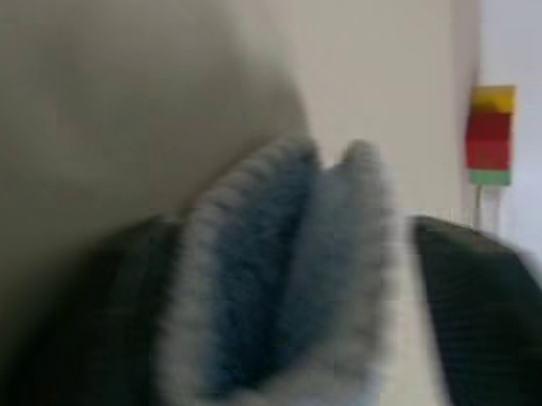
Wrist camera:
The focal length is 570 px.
Work out which of the surface at column 226, row 252 and the surface at column 93, row 31 is closer to the camera. Reply in plain English.
The surface at column 93, row 31 is in front.

Guess how far the surface at column 268, row 243 is from the lens. Give it in inches. Roughly is fine. Reply in plain English.
It's about 4 in away.

i need the depth for the surface at column 113, row 166
Give it in inches. Roughly is fine. Reply in plain English.
I'd say 3 in.

please estimate depth for the surface at column 255, row 136
Give it in inches. Roughly is fine. Reply in plain English.
Close to 5 in.

What's the range from the camera to the surface at column 26, row 356 (inches)? Roughly is fine. Reply in plain English.
Close to 3 in.

Need depth of the surface at column 161, row 281 from the camera. Give it in inches. Roughly is fine. Reply in plain English.
Approximately 3 in.

